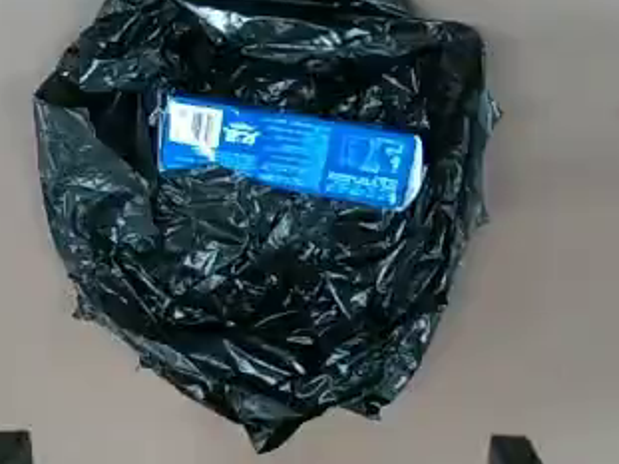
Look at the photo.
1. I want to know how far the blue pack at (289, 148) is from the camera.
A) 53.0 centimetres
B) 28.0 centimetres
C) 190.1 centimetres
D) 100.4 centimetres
A)
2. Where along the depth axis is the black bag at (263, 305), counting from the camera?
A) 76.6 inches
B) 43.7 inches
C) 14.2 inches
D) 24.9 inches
D)
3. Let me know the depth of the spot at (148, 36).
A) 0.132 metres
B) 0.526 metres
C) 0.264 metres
B)
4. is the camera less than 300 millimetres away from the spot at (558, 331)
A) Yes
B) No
B)
